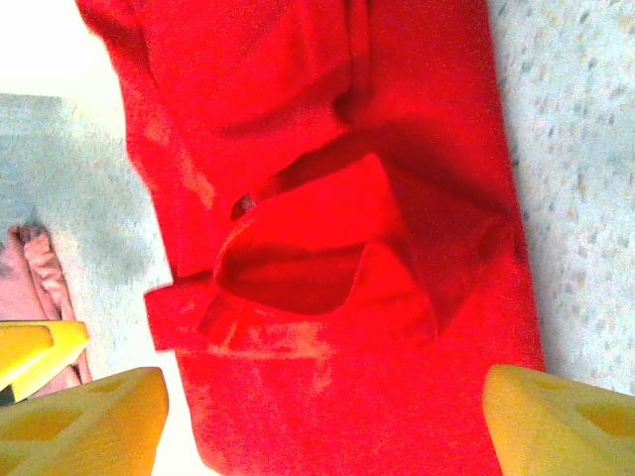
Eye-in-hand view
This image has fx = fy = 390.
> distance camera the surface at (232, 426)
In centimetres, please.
~25.4 centimetres.
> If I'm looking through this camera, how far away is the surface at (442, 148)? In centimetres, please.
~15.1 centimetres.
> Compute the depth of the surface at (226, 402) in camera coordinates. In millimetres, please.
~256 millimetres.
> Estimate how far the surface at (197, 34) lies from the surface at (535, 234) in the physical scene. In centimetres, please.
~19.8 centimetres.
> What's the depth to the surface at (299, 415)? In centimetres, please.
~21.8 centimetres.
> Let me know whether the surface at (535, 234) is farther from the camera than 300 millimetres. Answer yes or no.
No.
